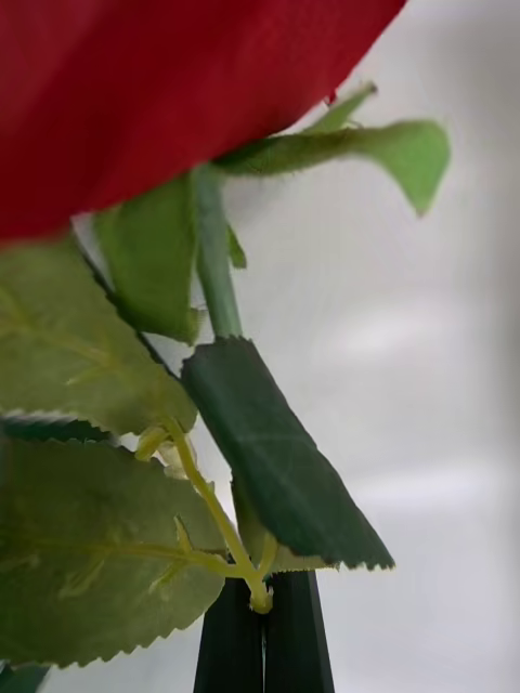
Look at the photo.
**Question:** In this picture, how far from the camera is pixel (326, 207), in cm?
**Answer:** about 10 cm

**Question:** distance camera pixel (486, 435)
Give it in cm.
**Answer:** about 12 cm

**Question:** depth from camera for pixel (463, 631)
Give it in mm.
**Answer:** about 144 mm

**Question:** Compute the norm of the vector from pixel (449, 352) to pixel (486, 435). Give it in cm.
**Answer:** about 3 cm

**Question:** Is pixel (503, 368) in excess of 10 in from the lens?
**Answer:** no

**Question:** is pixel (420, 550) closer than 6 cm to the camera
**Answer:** no

